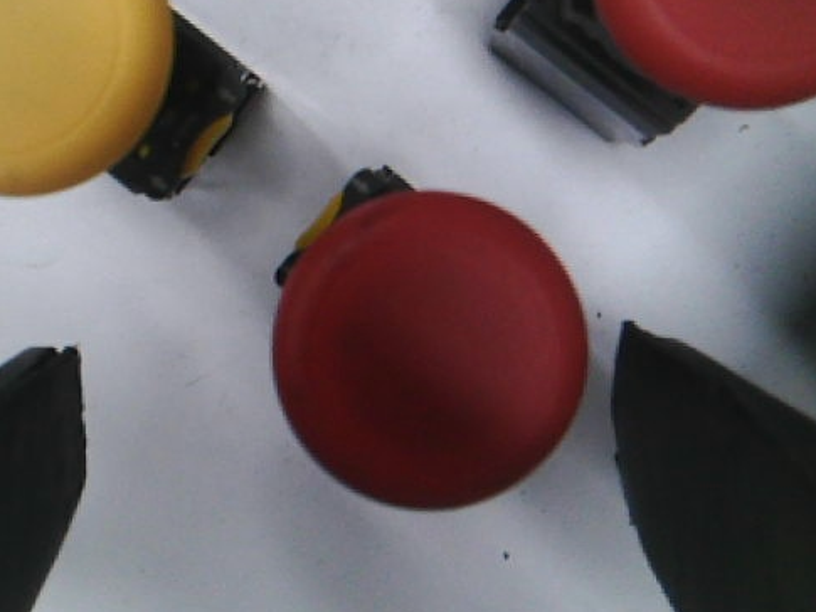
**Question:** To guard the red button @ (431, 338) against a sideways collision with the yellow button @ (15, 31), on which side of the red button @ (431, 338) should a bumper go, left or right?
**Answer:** Left.

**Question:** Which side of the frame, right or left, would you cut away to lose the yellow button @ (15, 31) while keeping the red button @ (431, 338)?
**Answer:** Left.

